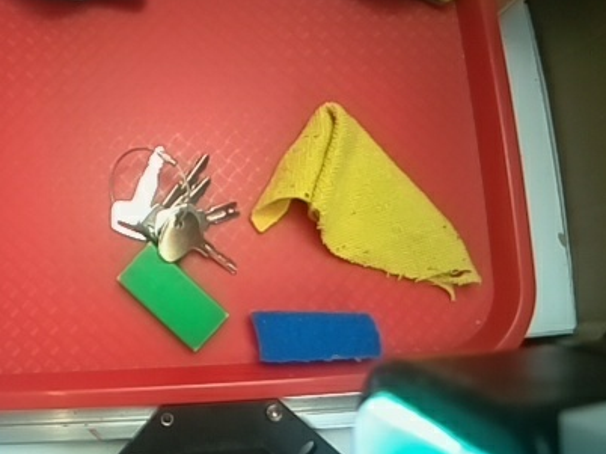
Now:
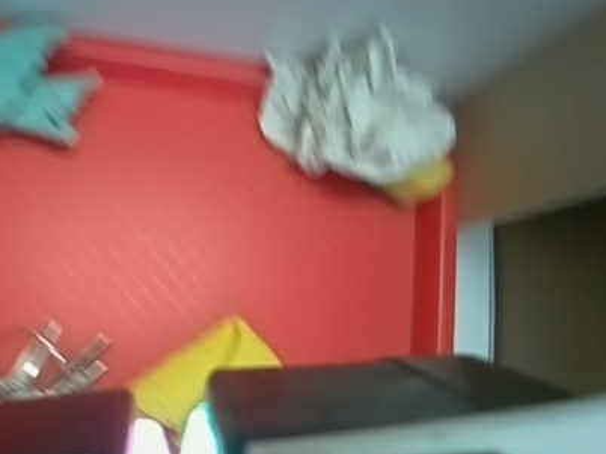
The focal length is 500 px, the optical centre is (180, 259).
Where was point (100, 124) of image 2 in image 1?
out of view
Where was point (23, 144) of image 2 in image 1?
[102, 8]
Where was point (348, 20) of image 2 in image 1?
out of view
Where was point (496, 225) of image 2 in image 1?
[529, 1]
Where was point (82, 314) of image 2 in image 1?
[182, 138]
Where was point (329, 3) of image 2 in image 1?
out of view
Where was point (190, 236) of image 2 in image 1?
[261, 58]
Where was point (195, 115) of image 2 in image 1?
out of view
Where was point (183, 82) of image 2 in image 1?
out of view
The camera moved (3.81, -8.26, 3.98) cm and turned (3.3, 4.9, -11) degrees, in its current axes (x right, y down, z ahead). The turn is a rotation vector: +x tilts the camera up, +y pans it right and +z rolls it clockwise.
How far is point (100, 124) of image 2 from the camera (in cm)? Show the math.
Same point in image 1: out of view, so can't triangulate
Depth ≈ 27.0 cm
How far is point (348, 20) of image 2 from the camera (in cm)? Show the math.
Same point in image 1: out of view, so can't triangulate
Depth ≈ 24.1 cm
